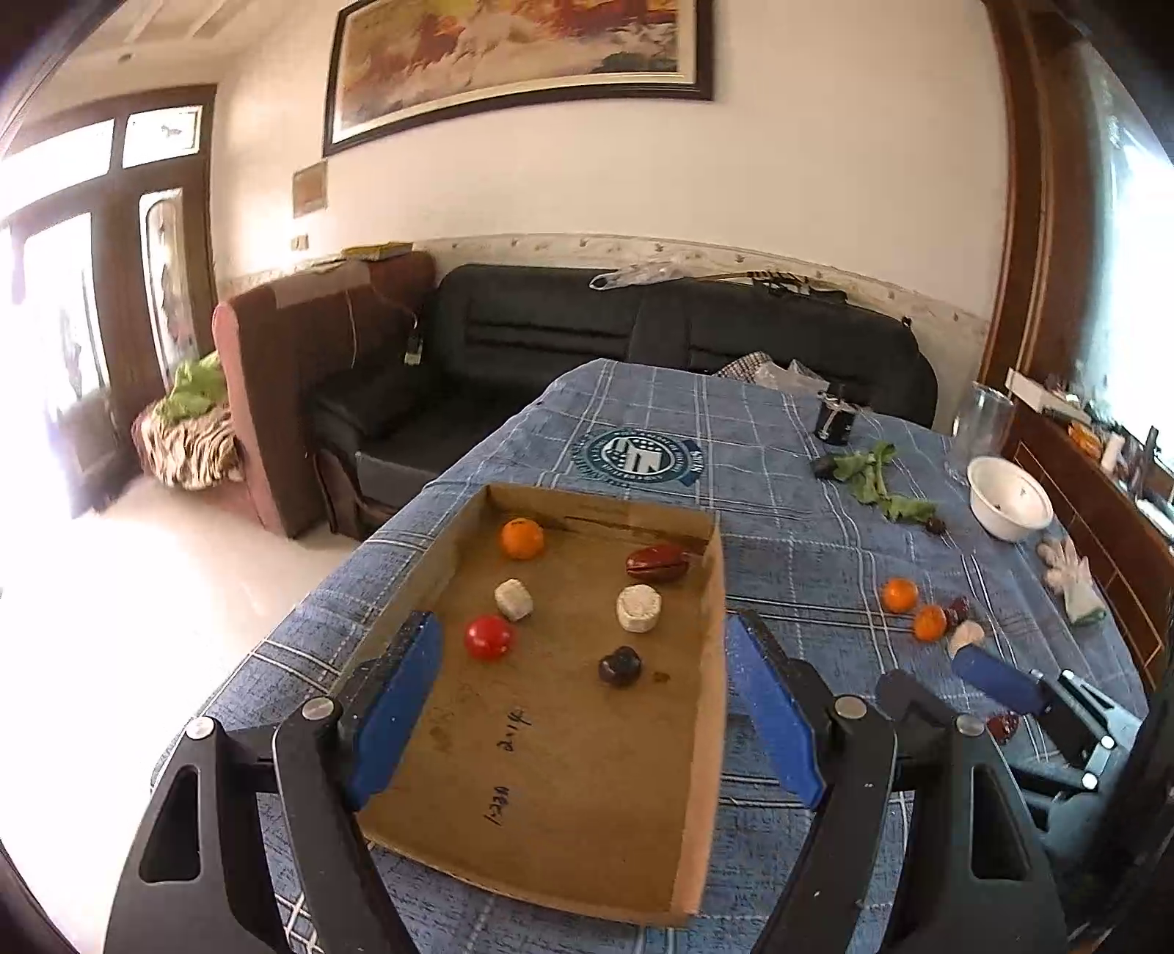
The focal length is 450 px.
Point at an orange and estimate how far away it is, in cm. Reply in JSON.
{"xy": [523, 541], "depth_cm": 34.9}
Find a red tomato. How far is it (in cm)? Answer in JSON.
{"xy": [486, 637], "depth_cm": 26.3}
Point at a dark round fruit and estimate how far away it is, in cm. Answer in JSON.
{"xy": [621, 667], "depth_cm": 25.5}
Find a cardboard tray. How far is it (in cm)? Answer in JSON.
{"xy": [540, 783], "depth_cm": 20.5}
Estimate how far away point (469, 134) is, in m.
1.40
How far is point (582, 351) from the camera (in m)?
1.46
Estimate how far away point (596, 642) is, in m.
0.29
